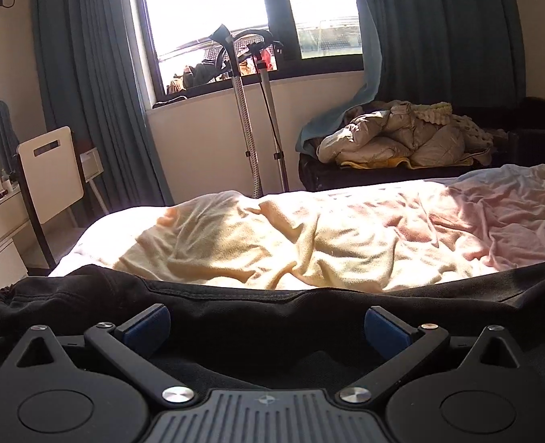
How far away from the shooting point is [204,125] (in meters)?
1.581

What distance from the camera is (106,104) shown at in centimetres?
144.4

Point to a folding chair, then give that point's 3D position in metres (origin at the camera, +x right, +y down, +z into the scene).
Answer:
[49, 171], at (-0.898, -0.215, 0.962)

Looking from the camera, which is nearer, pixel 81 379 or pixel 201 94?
pixel 81 379

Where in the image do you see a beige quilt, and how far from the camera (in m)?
(391, 143), 1.075 m

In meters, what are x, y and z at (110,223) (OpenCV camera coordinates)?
(-0.298, 0.001, 0.502)

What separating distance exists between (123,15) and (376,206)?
1.716m

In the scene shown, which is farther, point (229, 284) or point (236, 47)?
point (236, 47)

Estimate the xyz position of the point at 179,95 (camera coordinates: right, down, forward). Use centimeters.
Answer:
(-55.0, -76.0, 163.7)

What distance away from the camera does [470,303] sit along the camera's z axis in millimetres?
218

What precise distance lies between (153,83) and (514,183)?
185.5 cm

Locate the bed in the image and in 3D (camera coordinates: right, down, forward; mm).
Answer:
(311, 240), at (50, 24, 387)

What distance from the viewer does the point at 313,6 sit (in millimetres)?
1421

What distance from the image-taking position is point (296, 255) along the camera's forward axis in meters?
0.372

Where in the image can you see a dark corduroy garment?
(271,309)

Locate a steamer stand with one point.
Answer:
(242, 108)

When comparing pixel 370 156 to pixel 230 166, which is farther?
pixel 230 166

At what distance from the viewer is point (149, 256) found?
403 millimetres

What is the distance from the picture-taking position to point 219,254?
37.9 centimetres

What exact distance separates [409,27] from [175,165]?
1.551 metres

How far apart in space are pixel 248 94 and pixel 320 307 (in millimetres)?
1432

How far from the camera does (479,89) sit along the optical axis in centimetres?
139.0
